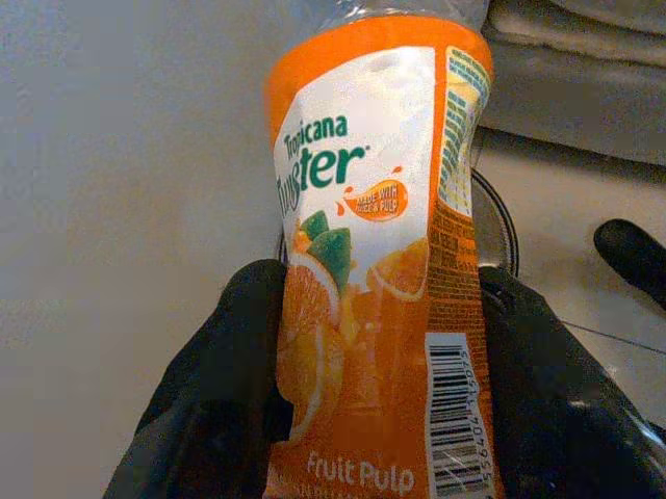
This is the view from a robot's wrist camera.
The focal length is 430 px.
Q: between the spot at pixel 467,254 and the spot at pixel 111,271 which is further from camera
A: The spot at pixel 111,271 is the more distant one.
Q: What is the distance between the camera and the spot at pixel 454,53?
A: Maybe 0.081 m.
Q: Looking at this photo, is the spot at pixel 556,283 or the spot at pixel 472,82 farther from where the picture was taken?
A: My answer is the spot at pixel 556,283.
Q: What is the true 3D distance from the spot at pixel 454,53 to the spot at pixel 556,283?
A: My estimate is 0.640 m.
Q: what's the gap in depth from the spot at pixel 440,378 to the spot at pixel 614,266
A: Close to 0.564 m.
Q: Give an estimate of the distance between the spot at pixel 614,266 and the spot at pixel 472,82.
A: It's about 0.675 m.
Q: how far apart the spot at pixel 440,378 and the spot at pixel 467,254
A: 0.024 m
